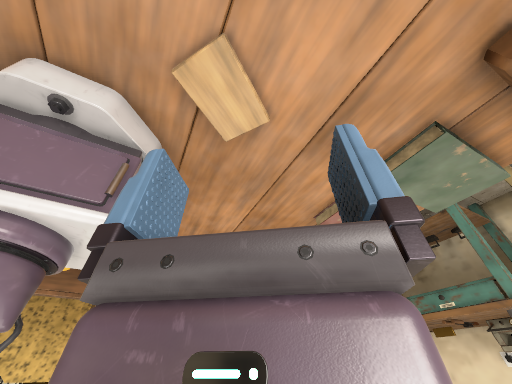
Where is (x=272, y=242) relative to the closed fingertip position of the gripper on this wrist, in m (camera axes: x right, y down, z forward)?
(0.008, 0.034, -0.065)

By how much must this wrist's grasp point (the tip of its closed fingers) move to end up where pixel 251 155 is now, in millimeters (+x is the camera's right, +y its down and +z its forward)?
(-5, -47, 245)

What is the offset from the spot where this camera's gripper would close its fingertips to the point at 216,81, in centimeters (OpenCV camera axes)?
(-4.7, -12.2, 13.7)

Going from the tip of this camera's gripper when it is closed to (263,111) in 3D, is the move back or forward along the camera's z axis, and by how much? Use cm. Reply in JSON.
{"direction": "forward", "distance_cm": 16.8}

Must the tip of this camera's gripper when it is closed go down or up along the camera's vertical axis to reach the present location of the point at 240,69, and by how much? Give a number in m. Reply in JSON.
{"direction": "up", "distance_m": 0.131}

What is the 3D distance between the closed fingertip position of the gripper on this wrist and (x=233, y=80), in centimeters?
18.5

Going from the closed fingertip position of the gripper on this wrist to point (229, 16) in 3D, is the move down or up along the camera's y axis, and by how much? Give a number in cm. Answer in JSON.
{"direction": "up", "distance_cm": 17.1}

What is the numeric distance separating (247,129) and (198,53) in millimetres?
114

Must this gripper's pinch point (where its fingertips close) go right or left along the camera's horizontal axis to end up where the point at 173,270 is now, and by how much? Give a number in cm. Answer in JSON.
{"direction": "left", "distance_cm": 2.2}

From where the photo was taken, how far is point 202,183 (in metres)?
0.431

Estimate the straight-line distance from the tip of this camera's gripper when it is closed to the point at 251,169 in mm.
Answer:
272

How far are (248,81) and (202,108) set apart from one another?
74mm

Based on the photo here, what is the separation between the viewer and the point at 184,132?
13.32 inches

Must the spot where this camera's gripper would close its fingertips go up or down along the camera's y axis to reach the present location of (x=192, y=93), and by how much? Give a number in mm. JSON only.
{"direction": "up", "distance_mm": 112}

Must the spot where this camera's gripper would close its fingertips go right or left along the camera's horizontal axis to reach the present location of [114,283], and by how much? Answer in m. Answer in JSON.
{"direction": "left", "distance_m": 0.041}

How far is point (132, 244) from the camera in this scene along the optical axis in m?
0.073

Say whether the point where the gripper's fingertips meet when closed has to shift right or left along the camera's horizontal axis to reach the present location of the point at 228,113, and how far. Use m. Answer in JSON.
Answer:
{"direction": "left", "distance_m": 0.036}

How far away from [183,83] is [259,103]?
0.101 meters

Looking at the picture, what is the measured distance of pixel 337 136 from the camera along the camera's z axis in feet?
0.352

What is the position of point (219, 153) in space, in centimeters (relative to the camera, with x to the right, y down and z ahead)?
(-6.4, -6.8, 37.1)
